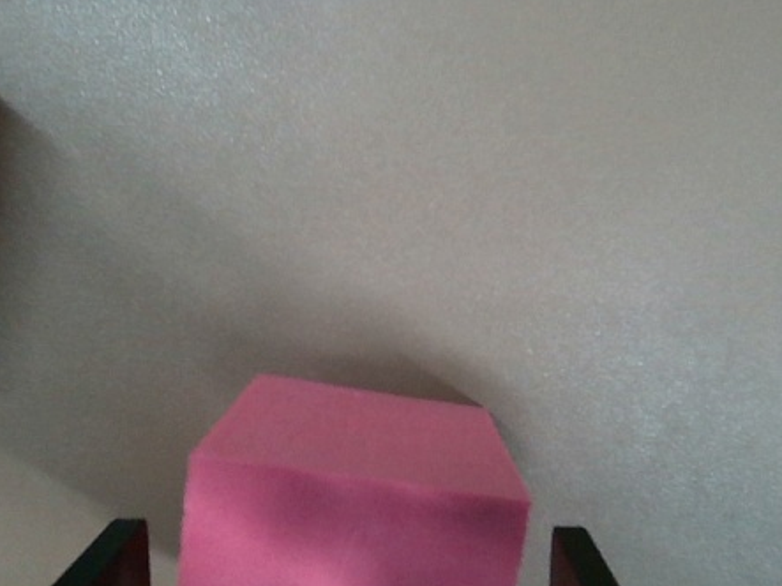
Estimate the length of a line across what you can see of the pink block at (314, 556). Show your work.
Actual span ≈ 5.8 cm
Endpoints: (183, 543), (516, 578)
Apparent span = √((516 - 183)² + (578 - 543)²) = 335 px
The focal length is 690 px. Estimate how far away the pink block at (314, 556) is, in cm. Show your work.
Depth = focal length · actual span / apparent span = 690 · 5.8 / 335 = 11.9 cm
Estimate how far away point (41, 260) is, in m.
0.171
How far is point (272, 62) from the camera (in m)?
0.166
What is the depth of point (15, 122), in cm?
16.7
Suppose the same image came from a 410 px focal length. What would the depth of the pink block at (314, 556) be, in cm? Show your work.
Depth = focal length · actual span / apparent span = 410 · 5.8 / 335 = 7.1 cm
